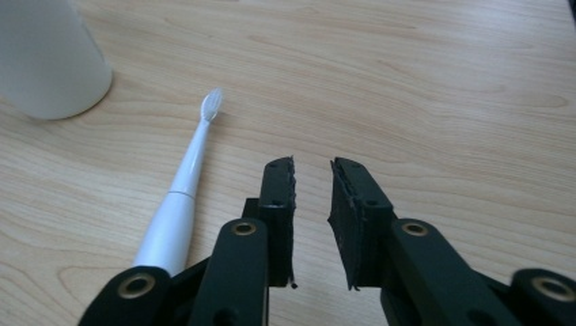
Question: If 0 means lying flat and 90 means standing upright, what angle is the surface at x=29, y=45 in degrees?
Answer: 90°

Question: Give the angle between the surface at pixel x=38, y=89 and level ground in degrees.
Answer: 90°

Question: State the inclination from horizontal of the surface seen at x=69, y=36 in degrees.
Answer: 88°

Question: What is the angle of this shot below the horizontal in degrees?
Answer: 58°

